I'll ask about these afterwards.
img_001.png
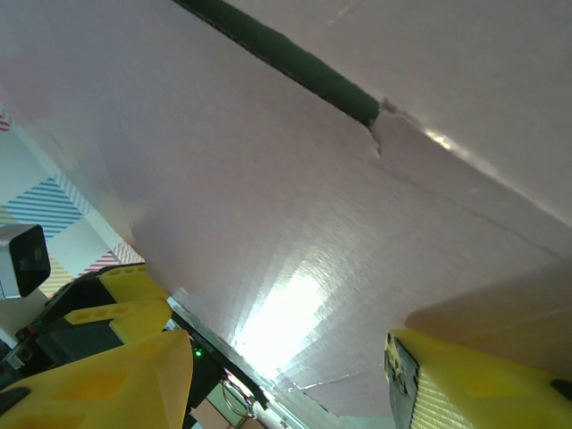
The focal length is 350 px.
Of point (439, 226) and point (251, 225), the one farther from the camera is point (251, 225).
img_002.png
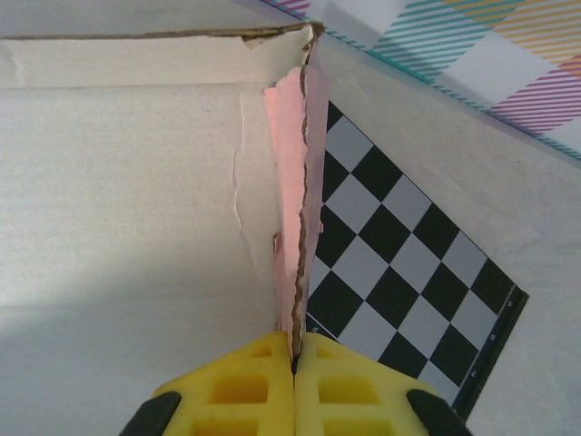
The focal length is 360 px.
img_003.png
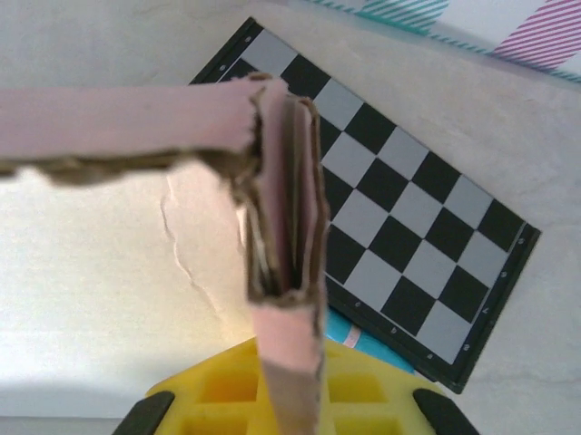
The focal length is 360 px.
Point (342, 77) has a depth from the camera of 393 mm.
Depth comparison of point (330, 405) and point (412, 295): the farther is point (412, 295).
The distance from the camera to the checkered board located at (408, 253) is 325 mm.
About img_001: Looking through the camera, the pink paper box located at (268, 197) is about 94 mm away.
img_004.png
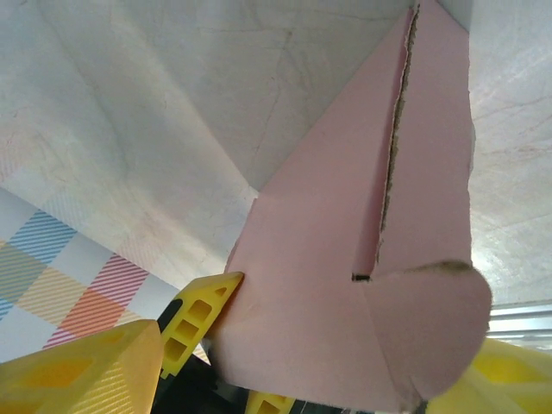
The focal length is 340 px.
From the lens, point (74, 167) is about 429 mm away.
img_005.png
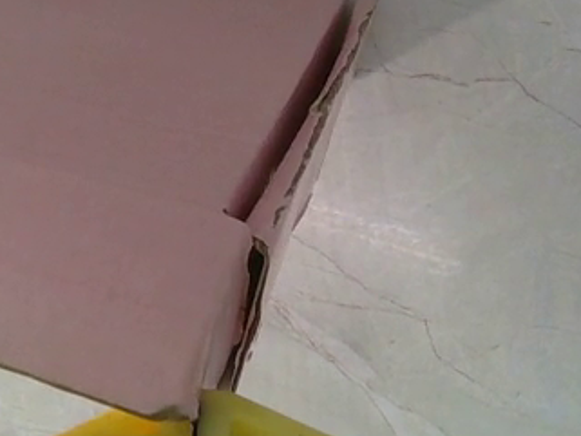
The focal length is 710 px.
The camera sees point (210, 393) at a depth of 89 mm.
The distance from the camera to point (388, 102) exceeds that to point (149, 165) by 110 mm.
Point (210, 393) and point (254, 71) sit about 77 mm from each other.
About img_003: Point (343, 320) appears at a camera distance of 311 mm.
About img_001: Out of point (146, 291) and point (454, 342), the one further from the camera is point (146, 291).
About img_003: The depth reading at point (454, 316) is 322 mm.
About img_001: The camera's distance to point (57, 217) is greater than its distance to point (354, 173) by 521 mm.
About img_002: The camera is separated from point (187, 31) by 332 mm.
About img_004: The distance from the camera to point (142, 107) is 277 mm.
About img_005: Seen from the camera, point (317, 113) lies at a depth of 149 mm.
